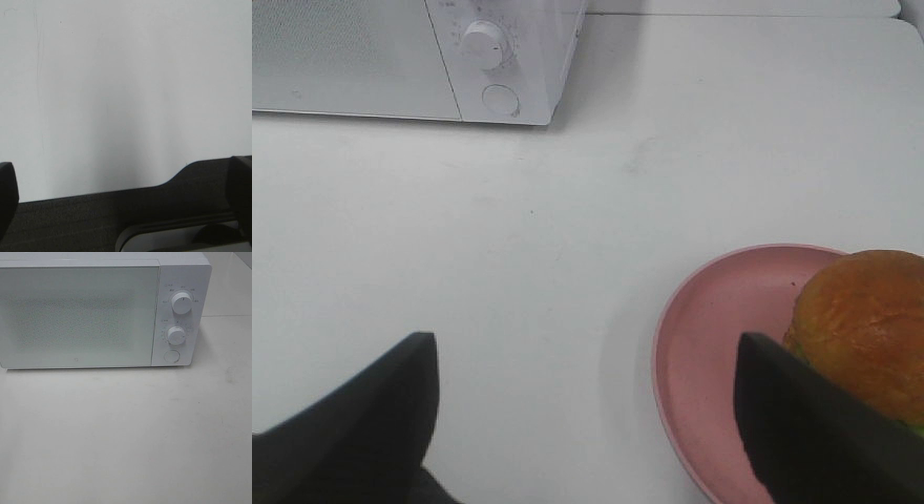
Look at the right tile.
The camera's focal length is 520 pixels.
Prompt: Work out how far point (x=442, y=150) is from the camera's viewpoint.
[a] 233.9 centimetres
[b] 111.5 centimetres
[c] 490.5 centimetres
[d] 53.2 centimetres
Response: d

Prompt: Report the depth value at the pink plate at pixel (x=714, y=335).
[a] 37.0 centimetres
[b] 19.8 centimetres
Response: a

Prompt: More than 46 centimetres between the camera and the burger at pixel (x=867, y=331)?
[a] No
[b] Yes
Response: a

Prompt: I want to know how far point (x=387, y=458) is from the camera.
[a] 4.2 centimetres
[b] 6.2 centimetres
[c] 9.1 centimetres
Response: c

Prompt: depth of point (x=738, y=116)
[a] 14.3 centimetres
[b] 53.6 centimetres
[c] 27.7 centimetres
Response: b

